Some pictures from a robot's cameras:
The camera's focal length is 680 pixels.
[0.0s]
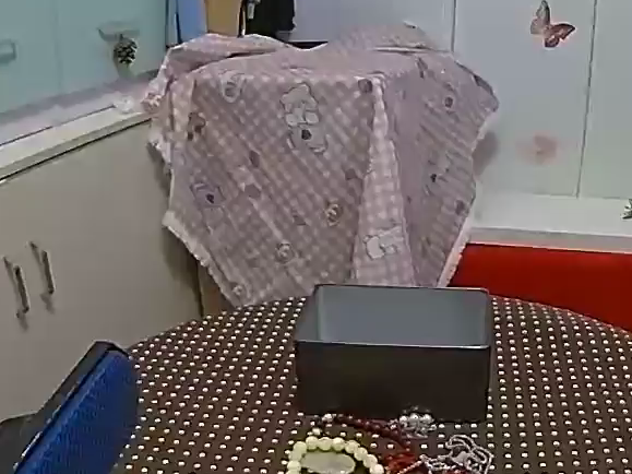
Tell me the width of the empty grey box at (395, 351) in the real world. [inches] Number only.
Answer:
5.5
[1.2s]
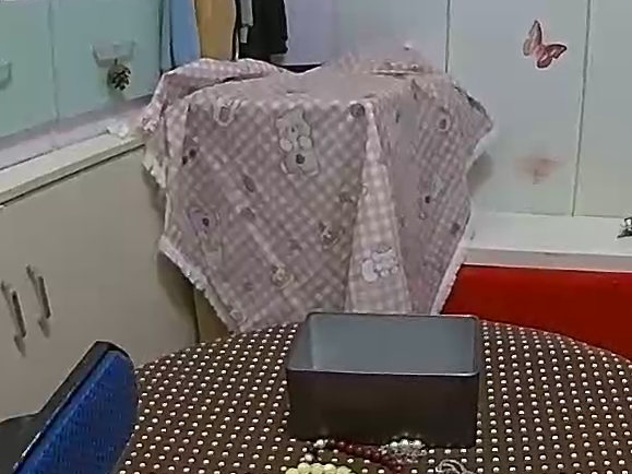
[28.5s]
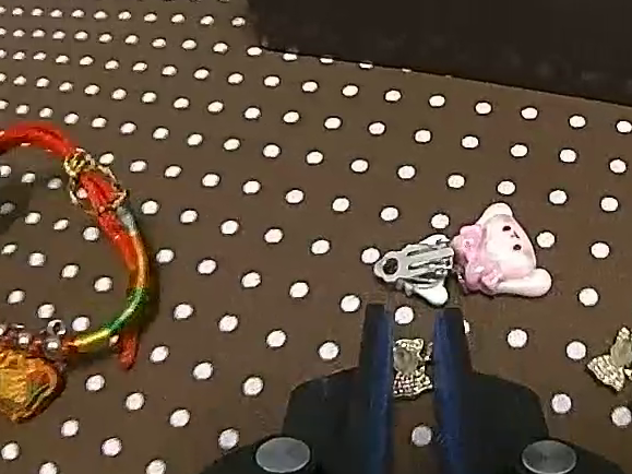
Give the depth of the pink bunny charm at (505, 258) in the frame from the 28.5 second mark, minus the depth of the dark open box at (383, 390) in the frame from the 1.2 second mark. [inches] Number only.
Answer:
-13.0
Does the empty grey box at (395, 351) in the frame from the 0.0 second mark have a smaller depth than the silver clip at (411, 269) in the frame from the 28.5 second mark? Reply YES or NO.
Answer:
NO
